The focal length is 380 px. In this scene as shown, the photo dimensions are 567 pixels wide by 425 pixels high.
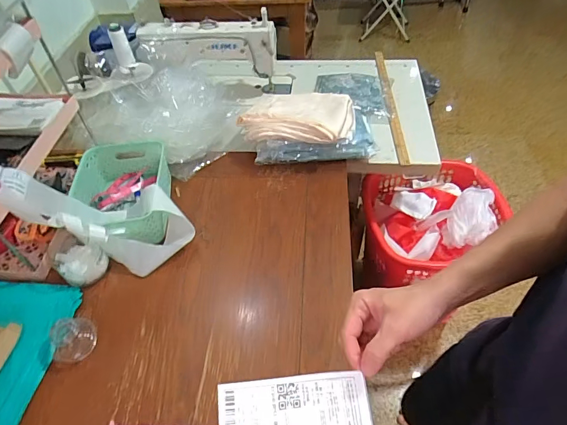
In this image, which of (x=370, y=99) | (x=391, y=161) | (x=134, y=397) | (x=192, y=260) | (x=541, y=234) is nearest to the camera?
(x=541, y=234)

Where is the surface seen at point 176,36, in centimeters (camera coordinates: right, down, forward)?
(-31.2, -51.4, 111.1)

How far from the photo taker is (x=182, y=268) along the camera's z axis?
798 millimetres

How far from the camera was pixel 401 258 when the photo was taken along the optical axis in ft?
3.569

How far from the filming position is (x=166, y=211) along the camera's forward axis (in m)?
0.785

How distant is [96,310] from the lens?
757mm

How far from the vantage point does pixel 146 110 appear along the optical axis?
1.066 meters

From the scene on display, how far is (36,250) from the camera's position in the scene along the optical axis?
84.6 centimetres

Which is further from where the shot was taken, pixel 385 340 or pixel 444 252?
pixel 444 252

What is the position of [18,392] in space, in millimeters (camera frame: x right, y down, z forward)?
(-446, 304, 642)

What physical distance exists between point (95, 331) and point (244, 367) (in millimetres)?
296

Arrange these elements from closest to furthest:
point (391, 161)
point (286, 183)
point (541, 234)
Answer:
point (541, 234) < point (286, 183) < point (391, 161)

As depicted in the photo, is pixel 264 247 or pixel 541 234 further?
pixel 264 247

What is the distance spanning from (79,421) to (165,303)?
230 millimetres

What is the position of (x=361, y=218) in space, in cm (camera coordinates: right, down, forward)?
(29.7, 2.3, 145.2)

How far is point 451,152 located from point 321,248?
5.464 ft

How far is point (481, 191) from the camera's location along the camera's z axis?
1153 mm

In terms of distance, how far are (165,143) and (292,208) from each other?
36.4 centimetres

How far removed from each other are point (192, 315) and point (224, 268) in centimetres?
11.7

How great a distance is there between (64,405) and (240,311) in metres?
0.333

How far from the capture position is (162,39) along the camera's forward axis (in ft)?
3.620

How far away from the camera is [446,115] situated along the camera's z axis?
2.332 metres

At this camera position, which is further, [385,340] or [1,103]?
[1,103]
